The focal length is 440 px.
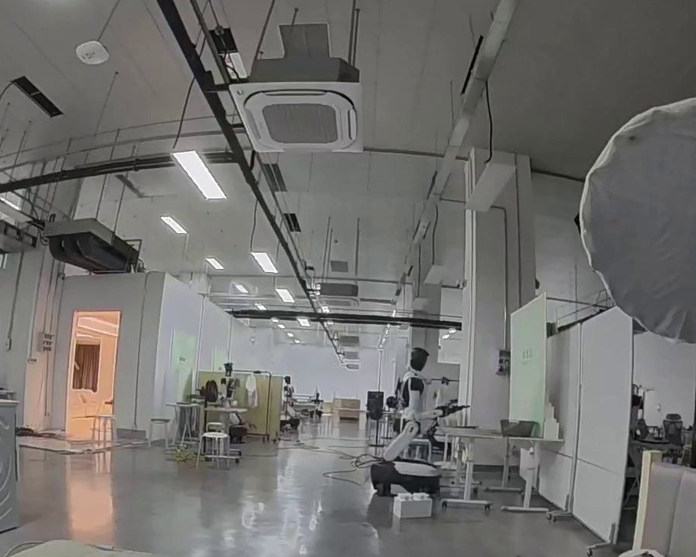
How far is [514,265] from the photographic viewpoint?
658.6cm

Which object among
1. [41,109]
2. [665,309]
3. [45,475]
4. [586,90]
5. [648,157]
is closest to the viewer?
[648,157]

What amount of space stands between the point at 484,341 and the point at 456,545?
3982 millimetres

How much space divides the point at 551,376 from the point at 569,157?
163.58 inches

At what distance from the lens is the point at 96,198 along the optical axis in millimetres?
6823

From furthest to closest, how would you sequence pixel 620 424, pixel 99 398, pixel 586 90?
pixel 99 398, pixel 586 90, pixel 620 424

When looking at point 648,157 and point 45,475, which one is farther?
point 45,475

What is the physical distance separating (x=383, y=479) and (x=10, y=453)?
10.933 feet

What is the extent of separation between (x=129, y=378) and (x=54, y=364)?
5.140 ft

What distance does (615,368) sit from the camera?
2751mm

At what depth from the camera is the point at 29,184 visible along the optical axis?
498.2cm

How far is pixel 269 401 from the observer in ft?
24.00

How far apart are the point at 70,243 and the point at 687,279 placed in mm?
7577

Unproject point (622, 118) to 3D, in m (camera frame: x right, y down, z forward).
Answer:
(3.739, -2.521, 5.250)

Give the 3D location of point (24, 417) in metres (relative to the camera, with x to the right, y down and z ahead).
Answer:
(-5.502, 1.938, 5.768)

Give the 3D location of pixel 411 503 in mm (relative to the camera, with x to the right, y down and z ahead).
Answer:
(543, 1871, 3276)

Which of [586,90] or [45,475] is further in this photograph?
[586,90]

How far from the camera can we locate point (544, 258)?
684.2cm

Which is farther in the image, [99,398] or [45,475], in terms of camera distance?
[99,398]

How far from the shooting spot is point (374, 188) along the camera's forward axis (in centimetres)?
830.1

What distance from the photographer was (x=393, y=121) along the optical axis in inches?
260.00

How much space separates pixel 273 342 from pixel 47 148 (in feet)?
18.40

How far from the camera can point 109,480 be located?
151.19 inches
